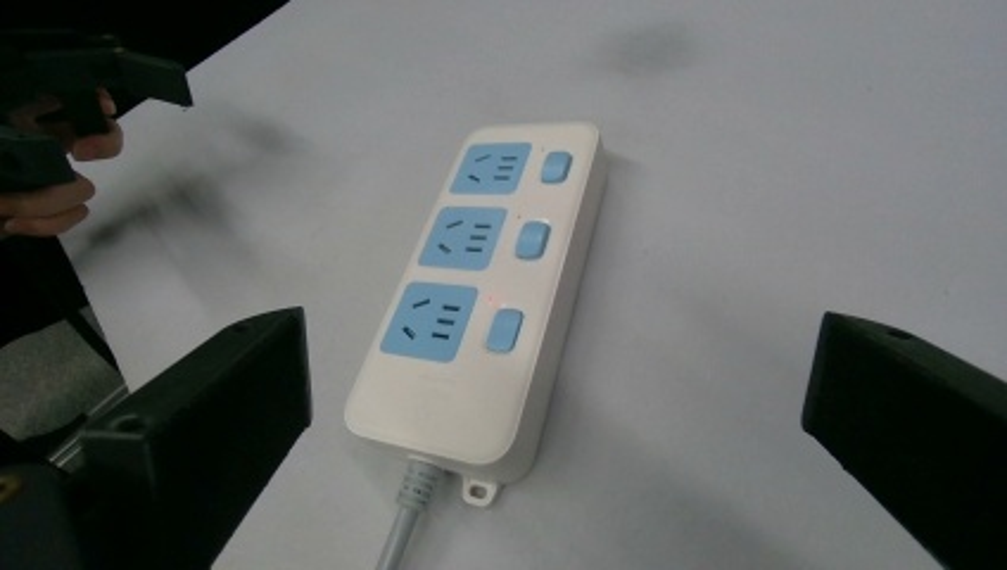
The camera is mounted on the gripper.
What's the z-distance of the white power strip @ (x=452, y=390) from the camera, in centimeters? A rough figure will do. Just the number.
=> 19
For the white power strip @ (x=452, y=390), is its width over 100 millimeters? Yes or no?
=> no
